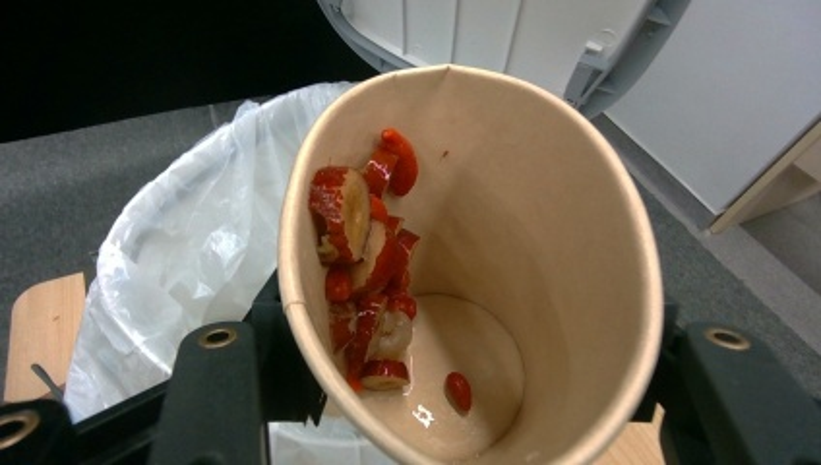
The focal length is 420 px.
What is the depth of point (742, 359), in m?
0.061
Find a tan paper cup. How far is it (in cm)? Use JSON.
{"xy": [502, 241], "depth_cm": 14.1}
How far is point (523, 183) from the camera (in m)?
0.117
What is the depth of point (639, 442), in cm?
39.2
